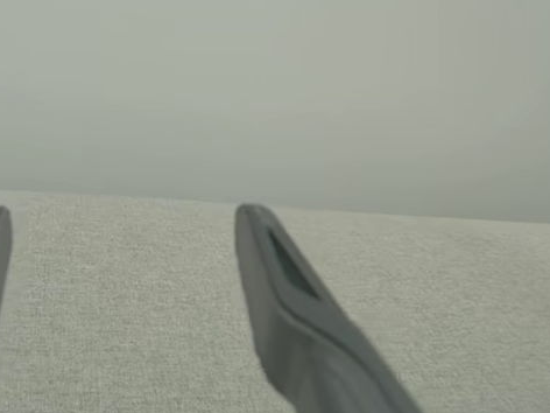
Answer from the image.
> Guess how far the point at 181,254 is from the lens.
A. 0.098 metres B. 0.197 metres C. 0.049 metres D. 0.395 metres
D
> Need depth of the point at 517,30 from the camera.
A. 0.089 metres B. 0.733 metres C. 0.179 metres D. 0.363 metres
B
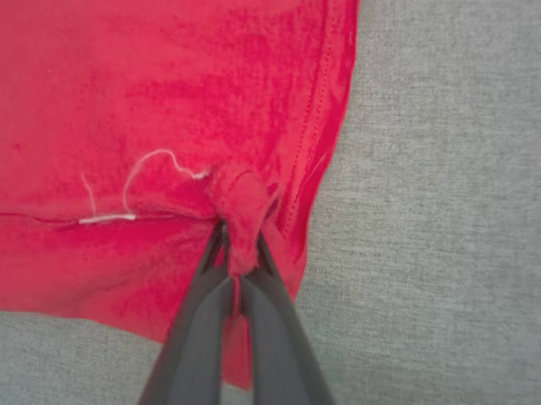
> Guess how far the point at 256,122 is from the lens.
A. 0.138 metres B. 0.081 metres C. 0.233 metres
A
> Need depth of the point at 371,4 from the camera.
A. 0.511 metres B. 0.274 metres C. 0.147 metres
C
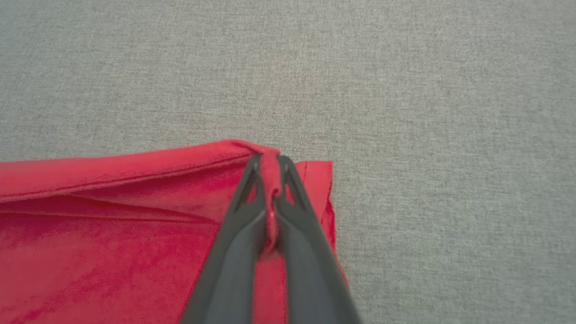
> Guess how far the point at 372,181 is from the lens.
A. 0.173 metres B. 0.312 metres C. 0.096 metres D. 0.562 metres
A
> Need depth of the point at 562,223 from the camera.
A. 0.346 metres B. 0.167 metres
B
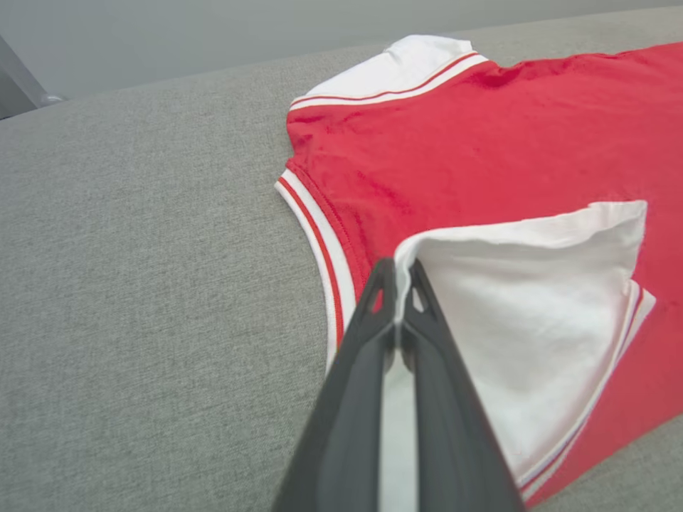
> Guess how far the point at 510,66 is from the lens.
A. 0.281 metres B. 0.158 metres
A
> Need depth of the point at 136,387 from the camera.
A. 0.172 metres B. 0.361 metres C. 0.756 metres D. 1.582 metres
A
